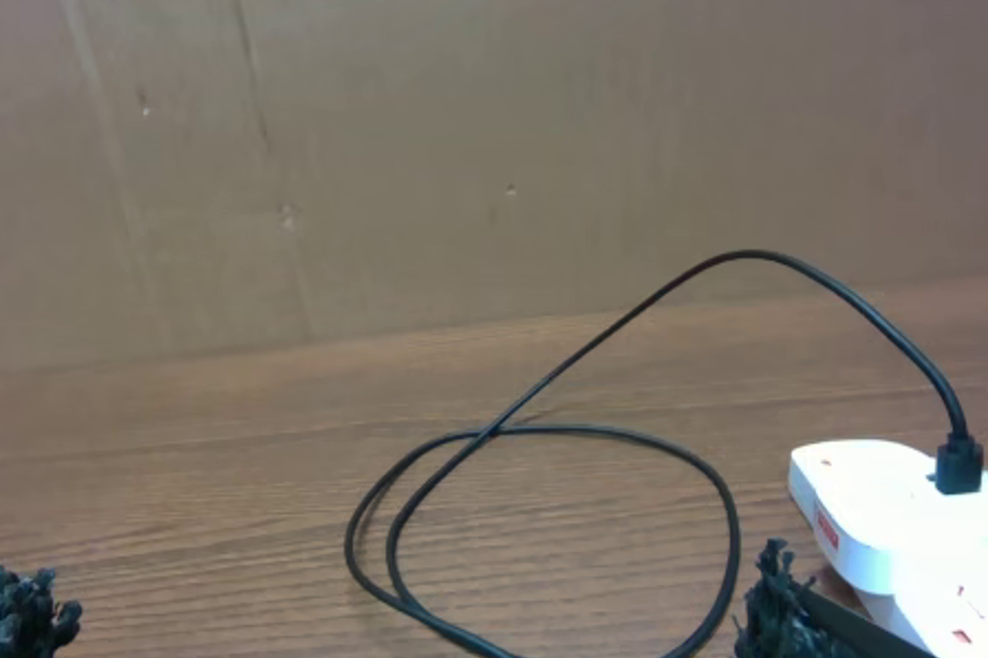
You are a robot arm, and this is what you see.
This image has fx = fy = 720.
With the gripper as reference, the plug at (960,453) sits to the right.
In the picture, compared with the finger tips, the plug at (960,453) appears higher.
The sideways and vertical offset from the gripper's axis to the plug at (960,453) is 208 mm right and 75 mm down.
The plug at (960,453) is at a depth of 265 mm.
